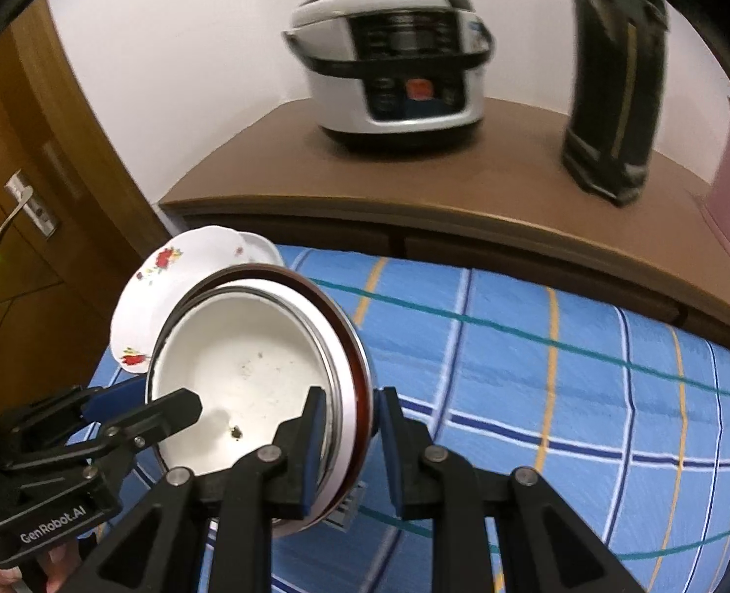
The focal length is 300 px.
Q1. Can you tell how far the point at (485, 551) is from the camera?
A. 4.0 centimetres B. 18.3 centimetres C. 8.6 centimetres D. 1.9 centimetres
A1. A.

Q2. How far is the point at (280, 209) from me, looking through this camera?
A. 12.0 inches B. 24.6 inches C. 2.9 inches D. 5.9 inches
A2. A.

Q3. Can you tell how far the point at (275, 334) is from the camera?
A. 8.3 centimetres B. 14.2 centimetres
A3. B.

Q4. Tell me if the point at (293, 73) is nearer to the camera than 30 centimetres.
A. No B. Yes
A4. A.

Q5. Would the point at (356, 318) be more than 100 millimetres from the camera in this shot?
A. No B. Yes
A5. B.

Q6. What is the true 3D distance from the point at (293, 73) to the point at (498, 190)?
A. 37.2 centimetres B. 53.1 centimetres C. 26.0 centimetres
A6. B.

